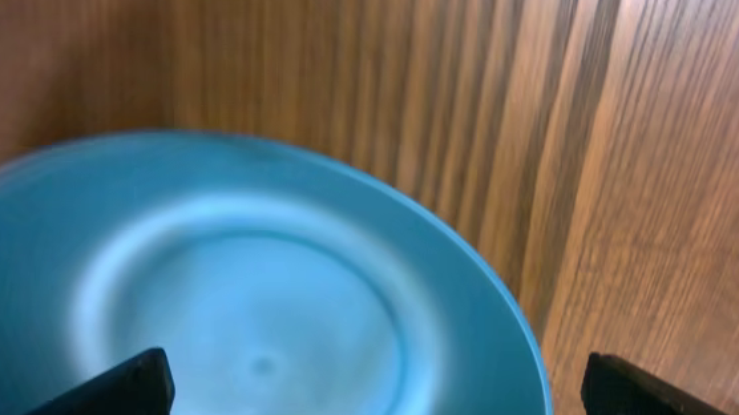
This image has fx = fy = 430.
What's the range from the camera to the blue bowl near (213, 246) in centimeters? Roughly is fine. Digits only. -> 15
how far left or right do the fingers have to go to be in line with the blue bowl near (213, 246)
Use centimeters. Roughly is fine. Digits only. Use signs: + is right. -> -6
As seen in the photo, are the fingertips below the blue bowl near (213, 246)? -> yes
